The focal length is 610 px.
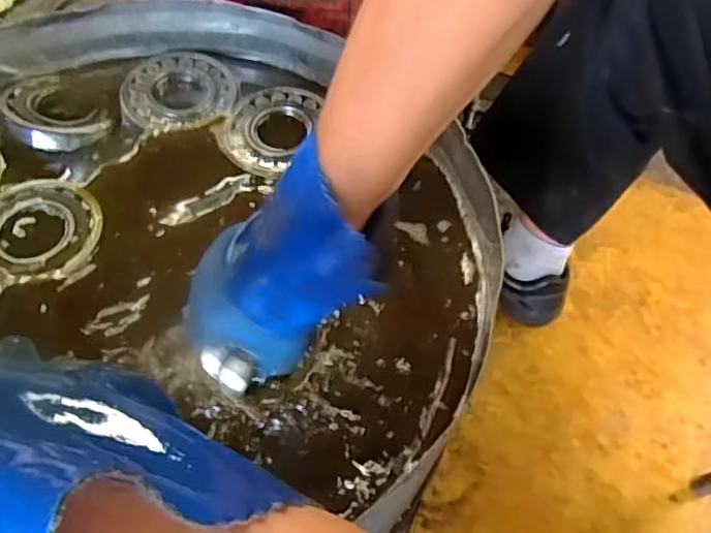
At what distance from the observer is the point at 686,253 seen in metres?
0.995

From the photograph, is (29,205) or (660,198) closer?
(29,205)

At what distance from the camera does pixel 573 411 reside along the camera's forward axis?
2.727 feet

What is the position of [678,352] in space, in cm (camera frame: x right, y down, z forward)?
(47.6, 12.7, 90.5)

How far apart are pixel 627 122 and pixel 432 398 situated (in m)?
0.367

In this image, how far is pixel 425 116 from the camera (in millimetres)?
325

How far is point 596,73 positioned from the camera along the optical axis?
1.924 ft

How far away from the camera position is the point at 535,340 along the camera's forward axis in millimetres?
892

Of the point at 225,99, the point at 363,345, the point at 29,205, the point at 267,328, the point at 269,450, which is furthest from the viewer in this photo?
the point at 225,99

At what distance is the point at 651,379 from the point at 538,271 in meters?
0.228

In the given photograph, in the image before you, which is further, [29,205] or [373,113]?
[29,205]

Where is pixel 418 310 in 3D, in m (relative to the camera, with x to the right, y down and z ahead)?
(0.053, 0.037, 0.519)

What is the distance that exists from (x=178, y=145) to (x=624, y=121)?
452 mm

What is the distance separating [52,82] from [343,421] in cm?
49.5

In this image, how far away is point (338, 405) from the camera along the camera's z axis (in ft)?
1.528

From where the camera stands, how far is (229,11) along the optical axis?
66.0cm

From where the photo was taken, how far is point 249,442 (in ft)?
1.464

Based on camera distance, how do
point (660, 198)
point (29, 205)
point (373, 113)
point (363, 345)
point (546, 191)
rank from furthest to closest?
point (660, 198) → point (546, 191) → point (29, 205) → point (363, 345) → point (373, 113)

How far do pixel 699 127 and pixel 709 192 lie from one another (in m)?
0.070

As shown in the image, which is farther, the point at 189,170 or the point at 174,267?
the point at 189,170

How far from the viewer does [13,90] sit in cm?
63.9

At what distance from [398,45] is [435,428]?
0.277 m

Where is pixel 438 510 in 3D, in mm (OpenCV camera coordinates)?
(100, 295, 740)
